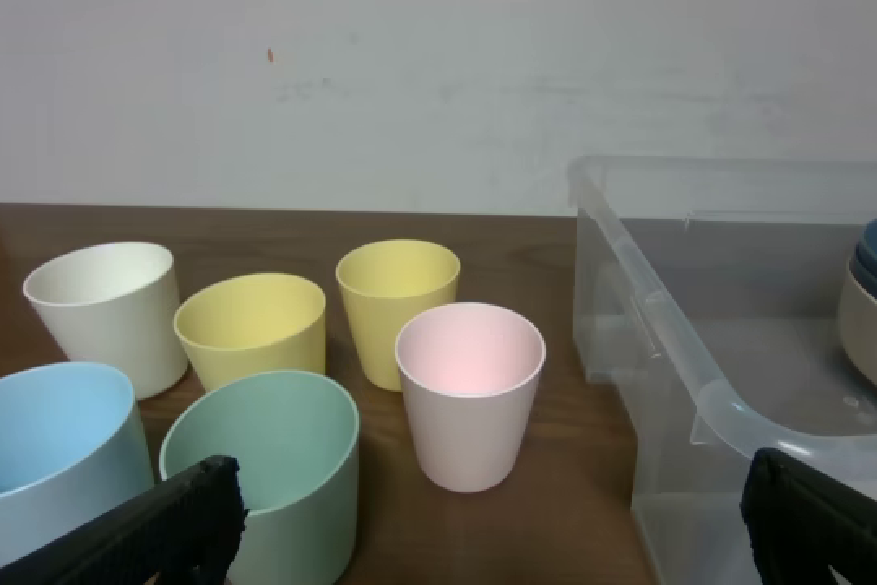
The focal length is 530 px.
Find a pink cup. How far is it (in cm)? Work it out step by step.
Pixel: (470, 343)
Edges: (433, 481), (483, 305)
Apparent size = sqrt((483 - 433)**2 + (481 - 305)**2) = 183 px
Real size ~ 9.9 cm
Distance from the camera = focal length * real size / apparent size = 530 * 9.9 / 183 = 28.7 cm
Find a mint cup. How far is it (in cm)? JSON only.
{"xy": [278, 421], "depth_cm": 25.3}
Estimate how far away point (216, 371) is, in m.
0.262
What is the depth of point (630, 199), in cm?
37.1
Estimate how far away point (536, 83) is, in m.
0.525
